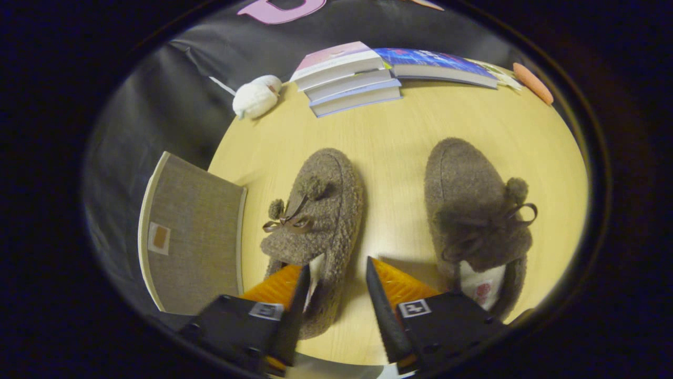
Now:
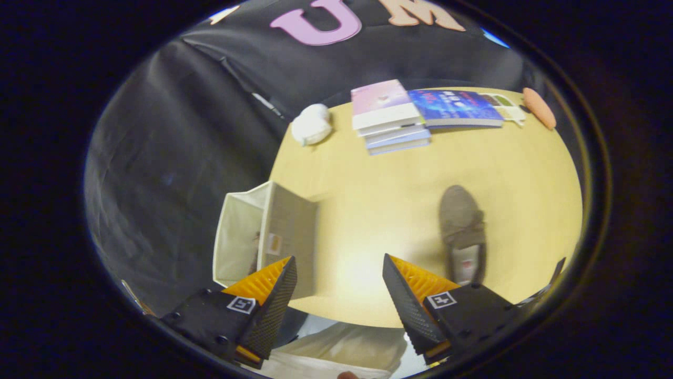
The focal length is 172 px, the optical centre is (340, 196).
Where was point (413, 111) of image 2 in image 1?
[373, 55]
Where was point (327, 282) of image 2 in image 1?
hidden
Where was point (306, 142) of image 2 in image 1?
[245, 114]
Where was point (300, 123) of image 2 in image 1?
[241, 95]
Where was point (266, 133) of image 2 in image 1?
[219, 119]
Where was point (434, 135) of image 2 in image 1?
[408, 88]
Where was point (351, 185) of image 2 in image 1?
[287, 158]
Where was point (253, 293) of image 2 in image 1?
on the gripper
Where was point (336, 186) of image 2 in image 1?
[269, 162]
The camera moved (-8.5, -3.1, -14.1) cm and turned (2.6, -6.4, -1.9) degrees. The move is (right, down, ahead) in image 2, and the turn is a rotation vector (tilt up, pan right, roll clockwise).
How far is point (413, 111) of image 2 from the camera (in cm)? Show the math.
Match in image 1: (373, 55)
Lens distortion: too large to triangulate
Estimated depth ≈ 33.1 cm
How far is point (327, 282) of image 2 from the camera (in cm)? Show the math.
Match in image 1: hidden, so can't triangulate
Estimated depth ≈ 34.9 cm
